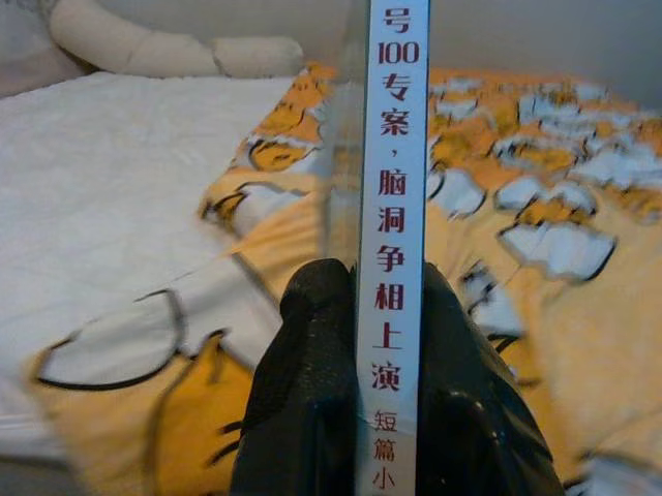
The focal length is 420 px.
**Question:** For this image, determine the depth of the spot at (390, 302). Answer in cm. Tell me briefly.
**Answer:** 6.5 cm, roughly.

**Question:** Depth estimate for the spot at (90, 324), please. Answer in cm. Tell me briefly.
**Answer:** Looks like 36.3 cm.

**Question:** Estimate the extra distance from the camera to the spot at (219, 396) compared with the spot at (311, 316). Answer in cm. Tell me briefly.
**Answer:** I'd say 26.0 cm.

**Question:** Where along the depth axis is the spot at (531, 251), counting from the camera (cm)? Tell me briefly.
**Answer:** Looks like 47.3 cm.

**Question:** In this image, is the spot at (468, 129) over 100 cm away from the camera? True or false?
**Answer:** false

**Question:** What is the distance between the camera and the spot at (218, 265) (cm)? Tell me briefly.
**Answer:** 40.6 cm, roughly.

